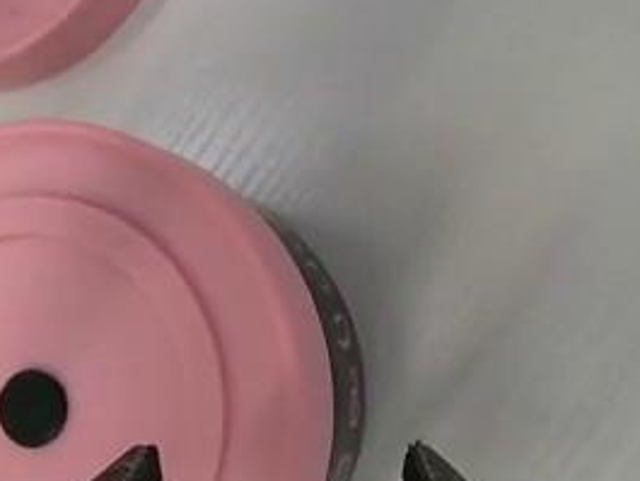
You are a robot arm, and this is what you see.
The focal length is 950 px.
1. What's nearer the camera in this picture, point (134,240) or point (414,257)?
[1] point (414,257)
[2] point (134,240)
2
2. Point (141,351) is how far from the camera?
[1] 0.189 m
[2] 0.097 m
1
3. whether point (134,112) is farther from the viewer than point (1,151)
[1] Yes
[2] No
1
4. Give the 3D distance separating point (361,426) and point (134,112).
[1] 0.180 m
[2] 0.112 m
2
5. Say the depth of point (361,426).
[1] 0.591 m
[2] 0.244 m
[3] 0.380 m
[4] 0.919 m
2
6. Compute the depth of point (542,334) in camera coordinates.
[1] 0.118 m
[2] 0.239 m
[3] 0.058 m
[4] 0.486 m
2
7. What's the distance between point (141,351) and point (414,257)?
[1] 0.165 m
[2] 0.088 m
2
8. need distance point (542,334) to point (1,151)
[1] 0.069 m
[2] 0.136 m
2
